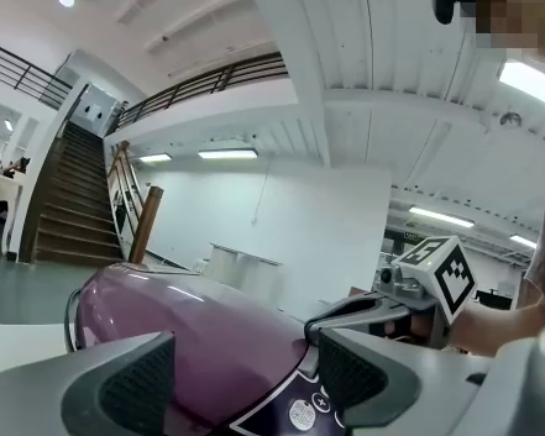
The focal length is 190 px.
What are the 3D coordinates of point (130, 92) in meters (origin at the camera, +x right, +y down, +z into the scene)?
(-4.560, -4.457, 4.673)

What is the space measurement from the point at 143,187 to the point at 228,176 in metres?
2.85

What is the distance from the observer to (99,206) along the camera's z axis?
7.836 ft

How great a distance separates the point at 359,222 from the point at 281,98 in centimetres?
187.3

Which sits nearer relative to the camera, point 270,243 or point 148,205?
point 148,205

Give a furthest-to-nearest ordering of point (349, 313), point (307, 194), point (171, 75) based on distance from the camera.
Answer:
point (171, 75)
point (307, 194)
point (349, 313)

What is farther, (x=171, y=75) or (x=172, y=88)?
(x=171, y=75)

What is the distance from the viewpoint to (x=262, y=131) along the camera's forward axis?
2.78 metres

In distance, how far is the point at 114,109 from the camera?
5.06 meters

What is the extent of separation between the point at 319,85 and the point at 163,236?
12.818ft

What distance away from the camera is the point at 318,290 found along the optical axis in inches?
97.41

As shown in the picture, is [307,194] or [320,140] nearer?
[320,140]

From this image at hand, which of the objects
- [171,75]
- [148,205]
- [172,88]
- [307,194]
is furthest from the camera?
[171,75]

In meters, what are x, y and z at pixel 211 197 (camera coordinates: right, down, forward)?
(-1.171, -0.427, 3.521)

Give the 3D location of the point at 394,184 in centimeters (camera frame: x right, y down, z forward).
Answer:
(213.9, -61.3, 305.7)

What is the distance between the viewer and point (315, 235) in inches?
106.81

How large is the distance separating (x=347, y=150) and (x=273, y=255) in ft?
6.27

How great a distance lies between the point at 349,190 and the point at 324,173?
1.539 ft

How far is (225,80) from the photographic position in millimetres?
2613

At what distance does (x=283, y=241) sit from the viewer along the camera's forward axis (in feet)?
9.31

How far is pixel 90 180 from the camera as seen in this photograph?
2.56 meters

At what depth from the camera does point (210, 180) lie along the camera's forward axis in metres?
3.65

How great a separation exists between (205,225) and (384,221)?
2.98 meters
